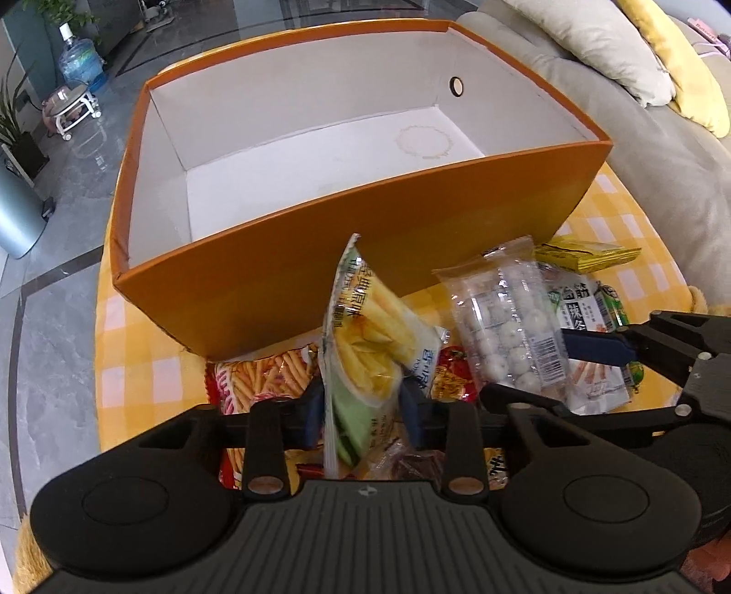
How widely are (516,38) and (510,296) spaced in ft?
2.484

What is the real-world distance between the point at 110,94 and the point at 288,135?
6.215 ft

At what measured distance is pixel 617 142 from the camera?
1.343ft

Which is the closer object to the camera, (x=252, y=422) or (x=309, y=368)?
(x=252, y=422)

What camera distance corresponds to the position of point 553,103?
0.192 metres

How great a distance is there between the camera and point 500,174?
14.9 cm

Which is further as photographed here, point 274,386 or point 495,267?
point 495,267

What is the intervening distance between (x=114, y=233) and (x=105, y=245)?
19.4cm

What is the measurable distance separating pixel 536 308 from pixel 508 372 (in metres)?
0.040

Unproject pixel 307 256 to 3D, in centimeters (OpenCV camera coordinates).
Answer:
(-2.6, -2.2, 14.8)

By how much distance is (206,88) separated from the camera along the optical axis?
22.2cm

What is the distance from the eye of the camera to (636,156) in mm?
386

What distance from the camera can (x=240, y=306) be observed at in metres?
0.160

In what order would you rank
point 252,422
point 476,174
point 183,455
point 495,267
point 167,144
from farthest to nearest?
point 167,144, point 495,267, point 476,174, point 252,422, point 183,455

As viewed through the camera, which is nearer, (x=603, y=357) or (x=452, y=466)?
(x=452, y=466)

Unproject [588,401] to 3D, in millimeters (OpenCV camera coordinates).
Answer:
(151, 66, 191)

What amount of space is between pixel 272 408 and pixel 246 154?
28.4 cm

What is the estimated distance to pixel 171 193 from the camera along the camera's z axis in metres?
0.225

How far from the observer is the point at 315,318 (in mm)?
205

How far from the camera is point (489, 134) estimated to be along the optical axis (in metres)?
0.280

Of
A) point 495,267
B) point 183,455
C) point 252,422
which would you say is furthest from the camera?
point 495,267

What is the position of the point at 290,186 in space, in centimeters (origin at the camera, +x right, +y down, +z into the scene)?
(-6.6, -10.3, 27.7)

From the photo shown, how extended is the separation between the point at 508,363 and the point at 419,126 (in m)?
0.262
